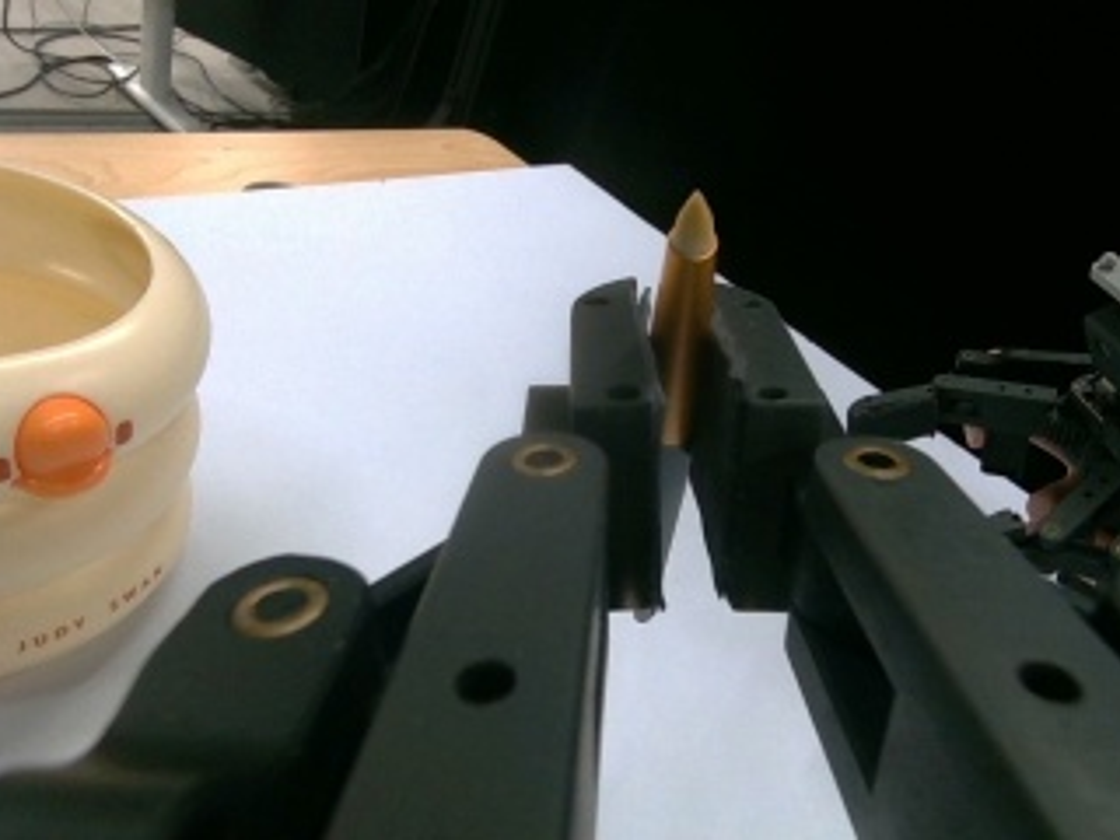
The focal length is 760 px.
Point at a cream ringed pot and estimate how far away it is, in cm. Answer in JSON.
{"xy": [5, 435], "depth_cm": 14.3}
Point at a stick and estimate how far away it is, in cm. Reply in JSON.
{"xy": [680, 316], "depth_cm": 10.1}
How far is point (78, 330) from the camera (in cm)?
21.5
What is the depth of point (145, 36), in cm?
165.5
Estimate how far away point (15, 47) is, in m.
1.723
